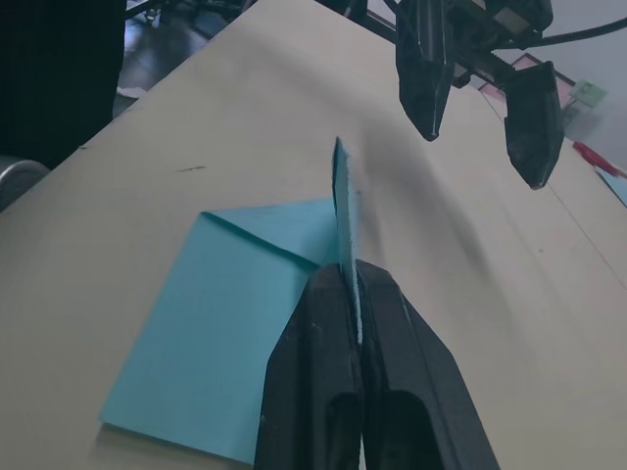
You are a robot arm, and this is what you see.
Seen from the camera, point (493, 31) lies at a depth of 20 centimetres.
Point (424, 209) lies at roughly 26 centimetres from the camera.
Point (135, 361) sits 11 centimetres from the camera.
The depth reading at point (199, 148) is 19 centimetres.
